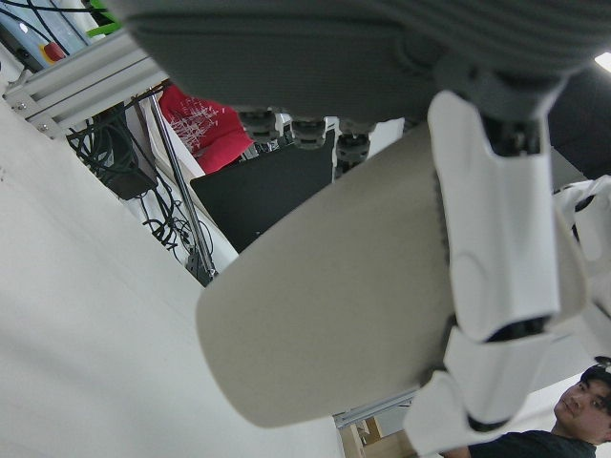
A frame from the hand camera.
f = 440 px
What's the front-to-back distance from pixel x=5, y=178 to pixel x=172, y=387, relative to the camera? Report lengths in inches. Roughly is fine.
=> 5 inches
Farther one, pixel x=360, y=357 or pixel x=96, y=258?
Options: pixel x=96, y=258 | pixel x=360, y=357
=> pixel x=96, y=258
What is the depth value of pixel x=438, y=260?
Options: 4 inches | 16 inches | 32 inches | 8 inches
=> 4 inches
